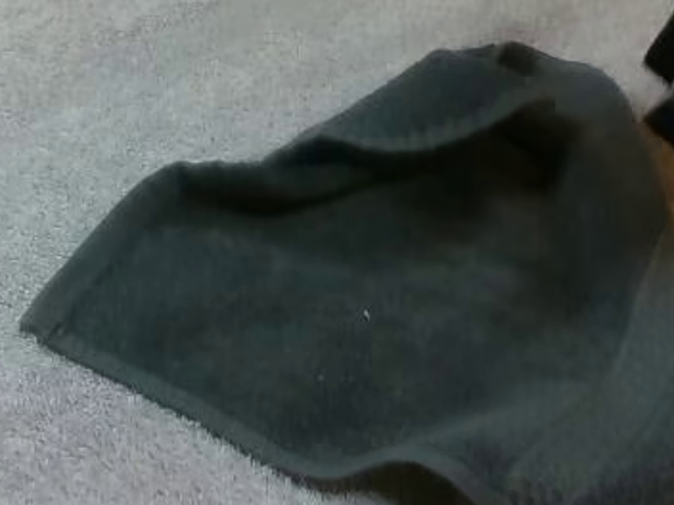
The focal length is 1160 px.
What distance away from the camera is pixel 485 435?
14.98 inches

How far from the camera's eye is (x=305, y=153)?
468 mm

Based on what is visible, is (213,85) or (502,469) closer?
(502,469)

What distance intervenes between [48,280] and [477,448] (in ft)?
0.539

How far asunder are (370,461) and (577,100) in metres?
0.205

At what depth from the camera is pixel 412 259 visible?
45.1 cm

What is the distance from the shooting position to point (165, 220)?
0.442 m

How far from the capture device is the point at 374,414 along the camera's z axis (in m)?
0.408

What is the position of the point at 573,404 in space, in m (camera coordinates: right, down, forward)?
(0.082, 0.053, 0.406)

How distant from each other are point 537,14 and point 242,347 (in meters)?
0.243

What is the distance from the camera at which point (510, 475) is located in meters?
0.365

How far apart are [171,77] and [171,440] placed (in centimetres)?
16.8

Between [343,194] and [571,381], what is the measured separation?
116mm

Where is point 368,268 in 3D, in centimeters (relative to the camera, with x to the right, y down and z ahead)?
(1.2, 0.6, 44.5)

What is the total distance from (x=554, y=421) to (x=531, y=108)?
0.161m

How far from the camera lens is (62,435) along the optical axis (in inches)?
15.15

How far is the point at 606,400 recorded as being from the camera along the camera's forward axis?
0.405 m

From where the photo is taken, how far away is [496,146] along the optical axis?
19.35 inches

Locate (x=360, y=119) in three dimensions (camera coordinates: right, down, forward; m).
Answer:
(0.010, -0.055, 0.486)
